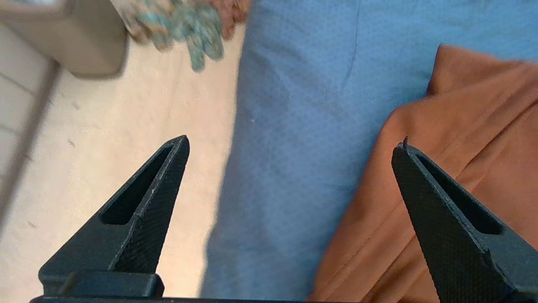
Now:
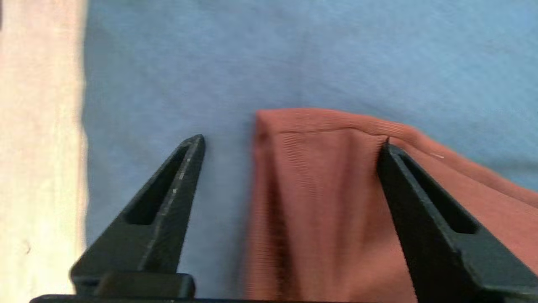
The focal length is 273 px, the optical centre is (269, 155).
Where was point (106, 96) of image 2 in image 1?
[274, 23]
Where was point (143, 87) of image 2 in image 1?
[289, 21]
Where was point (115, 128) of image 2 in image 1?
[276, 35]
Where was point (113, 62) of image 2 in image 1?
[278, 11]
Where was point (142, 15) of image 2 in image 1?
out of view
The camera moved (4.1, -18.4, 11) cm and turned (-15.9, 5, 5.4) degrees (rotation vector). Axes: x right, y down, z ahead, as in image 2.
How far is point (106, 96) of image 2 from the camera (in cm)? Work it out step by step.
In image 1: (274, 23)
Lens distortion: small
With the camera's turn undone = (274, 23) rotated by (15.9, -5, -5.4) degrees = (229, -88)
Disparity in y = -88 - 96 = -184 px
Pixels from centre = -88 - 155 = -243 px
Depth = (focal length × move down - pixels from centre × move ahead) / disparity = (273 × (-18.4) - (-243) × 11) / (-184) = (-5023.2 - (-2673)) / (-184) = -2350.2 / (-184) = 12.8 cm
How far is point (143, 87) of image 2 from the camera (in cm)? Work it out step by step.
In image 1: (289, 21)
Lens distortion: small
With the camera's turn undone = (289, 21) rotated by (15.9, -5, -5.4) degrees = (247, -91)
Disparity in y = -91 - 87 = -178 px
Pixels from centre = -91 - 155 = -246 px
Depth = (focal length × move down - pixels from centre × move ahead) / disparity = (273 × (-18.4) - (-246) × 11) / (-178) = (-5023.2 - (-2706)) / (-178) = -2317.2 / (-178) = 13.0 cm
